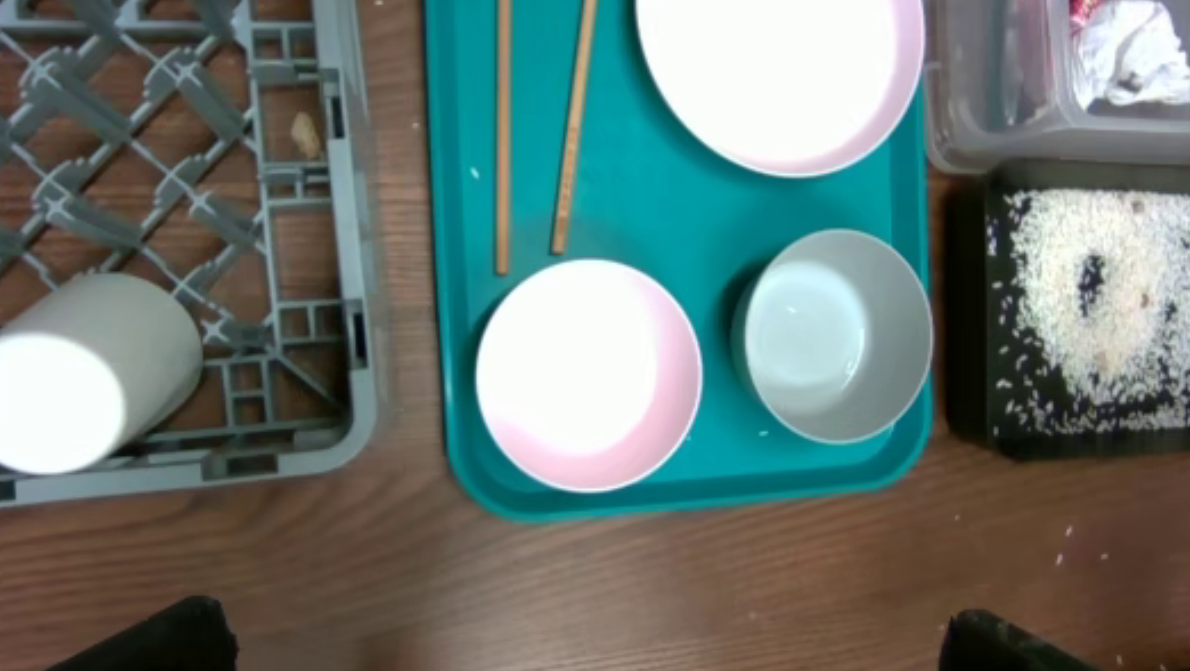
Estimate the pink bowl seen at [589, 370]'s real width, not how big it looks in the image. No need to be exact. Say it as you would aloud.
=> Five inches
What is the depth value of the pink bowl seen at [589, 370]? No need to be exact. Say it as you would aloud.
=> Sixteen inches
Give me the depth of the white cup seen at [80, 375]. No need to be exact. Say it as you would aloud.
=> Eleven inches
